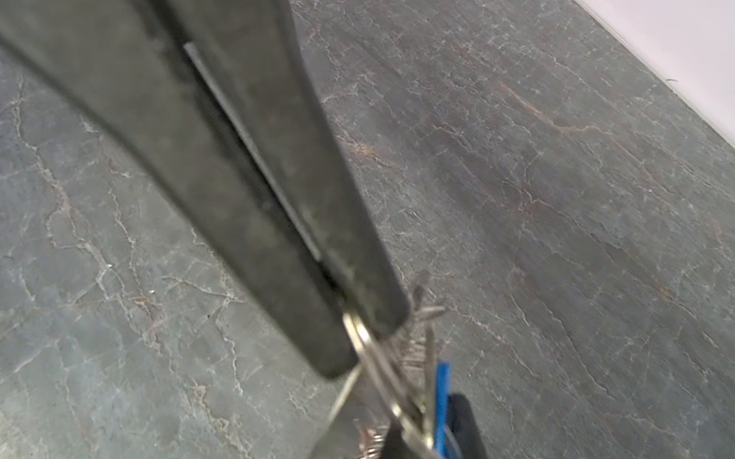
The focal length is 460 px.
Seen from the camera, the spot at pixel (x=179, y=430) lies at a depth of 291 mm.
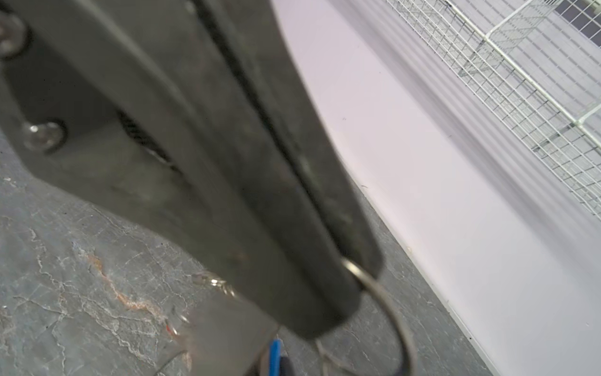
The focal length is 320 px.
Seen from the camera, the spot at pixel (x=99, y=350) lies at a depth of 277 mm.
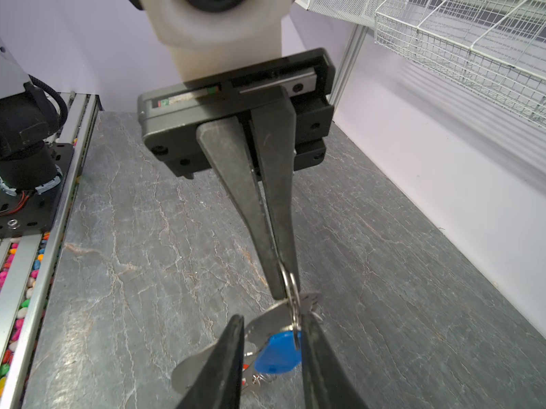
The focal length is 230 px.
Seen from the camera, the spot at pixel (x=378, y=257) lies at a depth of 437 mm.
